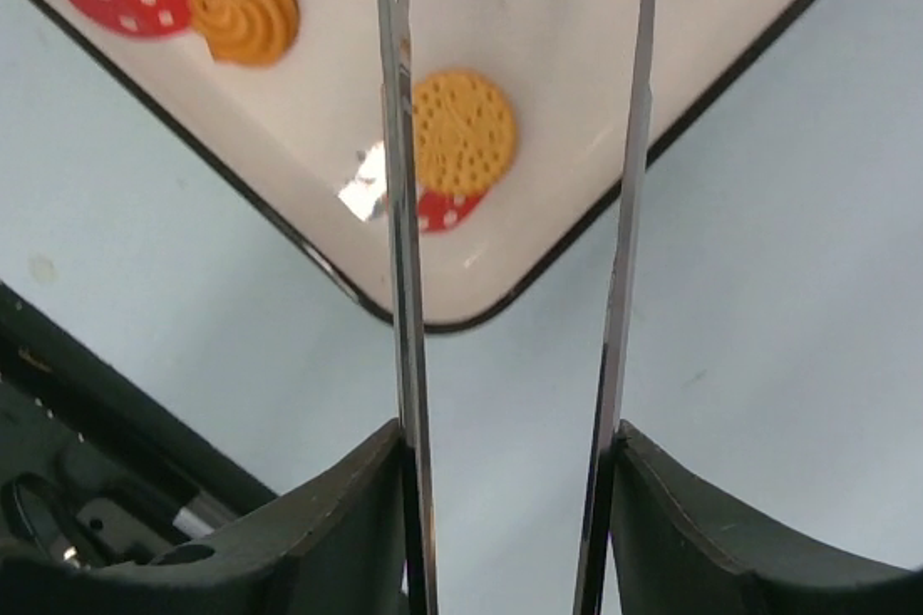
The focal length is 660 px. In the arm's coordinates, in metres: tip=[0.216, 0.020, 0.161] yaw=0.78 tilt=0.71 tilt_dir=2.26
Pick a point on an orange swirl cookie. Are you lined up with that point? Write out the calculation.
Orange swirl cookie: at (243, 0)
Going straight down, the gripper lands at: (487, 333)
Error right in the image: about -0.090 m
Error up in the image: about 0.131 m
Image right, in the arm's axes = (cos(yaw), sin(yaw)) = (cos(0.78), sin(0.78)) = (0.711, 0.703)
Image up, in the arm's axes = (-sin(yaw), cos(yaw)) = (-0.703, 0.711)
Move = error right * image right + error up * image up = -0.090 * (0.711, 0.703) + 0.131 * (-0.703, 0.711) = (-0.156, 0.030) m
New position = tip + move = (0.216, 0.020) + (-0.156, 0.030) = (0.060, 0.050) m
Length of the move = sqrt((-0.156)^2 + 0.030^2) = 0.159 m
Lined up (within 0.02 m)? 0.159 >= 0.02, so no
